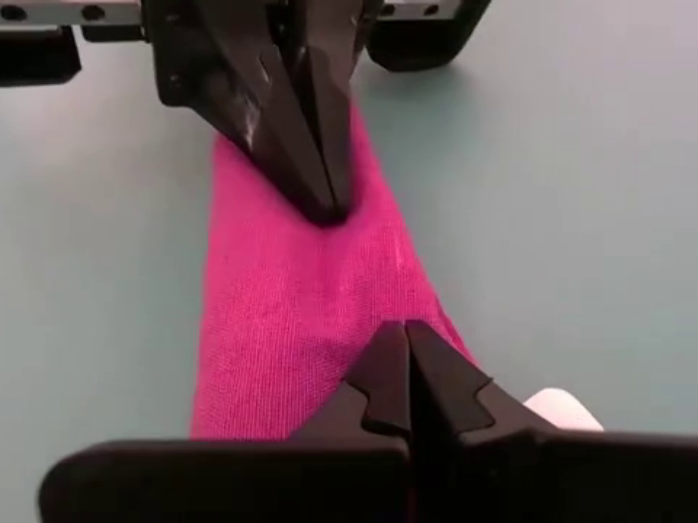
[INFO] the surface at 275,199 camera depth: 5.6 inches.
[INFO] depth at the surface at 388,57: 8.2 inches.
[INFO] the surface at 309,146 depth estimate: 5.4 inches.
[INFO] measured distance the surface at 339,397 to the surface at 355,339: 1.7 inches.
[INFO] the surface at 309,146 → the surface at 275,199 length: 0.7 inches.
